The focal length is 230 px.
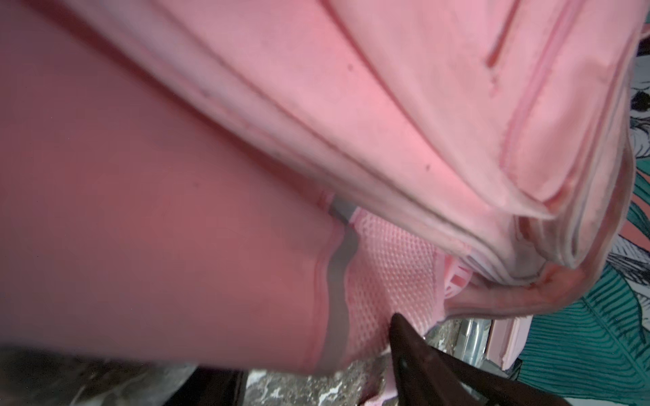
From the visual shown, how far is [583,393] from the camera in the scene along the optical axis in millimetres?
504

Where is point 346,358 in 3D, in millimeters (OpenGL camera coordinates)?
(10, -53, -80)

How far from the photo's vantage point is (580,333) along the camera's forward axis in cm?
51.7

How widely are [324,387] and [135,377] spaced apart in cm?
10.6

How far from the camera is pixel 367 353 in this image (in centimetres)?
8.6

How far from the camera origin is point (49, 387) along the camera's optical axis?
0.07 m

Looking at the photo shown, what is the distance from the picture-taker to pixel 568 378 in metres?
0.52

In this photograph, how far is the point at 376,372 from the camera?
0.579 ft

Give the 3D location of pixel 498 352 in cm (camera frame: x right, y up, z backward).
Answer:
(26.8, -21.8, -34.0)

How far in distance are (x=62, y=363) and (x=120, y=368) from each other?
0.01 meters

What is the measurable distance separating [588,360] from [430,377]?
30.55 inches

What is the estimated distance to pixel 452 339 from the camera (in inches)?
10.25

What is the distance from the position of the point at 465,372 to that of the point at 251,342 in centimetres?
14.6

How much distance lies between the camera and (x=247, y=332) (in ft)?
0.20

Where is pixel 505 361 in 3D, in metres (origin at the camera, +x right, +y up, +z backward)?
(0.274, -0.227, -0.334)

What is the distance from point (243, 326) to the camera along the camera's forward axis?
0.200 feet
